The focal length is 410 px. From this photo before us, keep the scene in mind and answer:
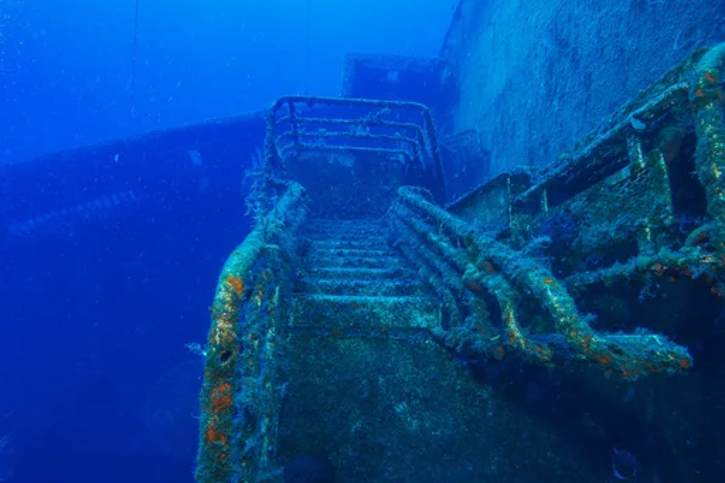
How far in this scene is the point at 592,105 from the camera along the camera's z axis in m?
4.69

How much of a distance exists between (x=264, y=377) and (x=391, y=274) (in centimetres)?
206

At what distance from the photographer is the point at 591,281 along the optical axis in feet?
7.63

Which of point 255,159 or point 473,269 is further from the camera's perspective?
point 255,159

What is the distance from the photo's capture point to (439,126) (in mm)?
14100

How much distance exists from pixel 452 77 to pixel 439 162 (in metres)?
7.88

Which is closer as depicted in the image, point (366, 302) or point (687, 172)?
point (687, 172)

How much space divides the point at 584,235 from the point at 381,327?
4.86 feet

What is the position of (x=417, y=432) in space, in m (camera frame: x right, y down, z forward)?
(0.36, 1.24, 2.66)

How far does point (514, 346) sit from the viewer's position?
1801 millimetres

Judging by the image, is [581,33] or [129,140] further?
[129,140]

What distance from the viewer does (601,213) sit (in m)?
2.46

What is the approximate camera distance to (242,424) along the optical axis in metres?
1.76

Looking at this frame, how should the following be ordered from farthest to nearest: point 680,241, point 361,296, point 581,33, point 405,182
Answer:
point 405,182
point 581,33
point 361,296
point 680,241

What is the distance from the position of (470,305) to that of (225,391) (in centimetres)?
156

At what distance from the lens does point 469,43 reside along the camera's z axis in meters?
11.5

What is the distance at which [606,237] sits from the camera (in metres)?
2.35

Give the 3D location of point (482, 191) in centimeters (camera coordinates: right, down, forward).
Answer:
(120, -50, 408)

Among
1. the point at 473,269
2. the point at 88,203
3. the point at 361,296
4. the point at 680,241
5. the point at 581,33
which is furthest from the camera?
the point at 88,203

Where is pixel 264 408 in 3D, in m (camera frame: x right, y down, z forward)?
(-0.46, 0.78, 1.94)

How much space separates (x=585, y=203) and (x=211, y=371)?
7.85 ft

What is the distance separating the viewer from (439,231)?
3.69m

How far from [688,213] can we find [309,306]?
2.33 meters
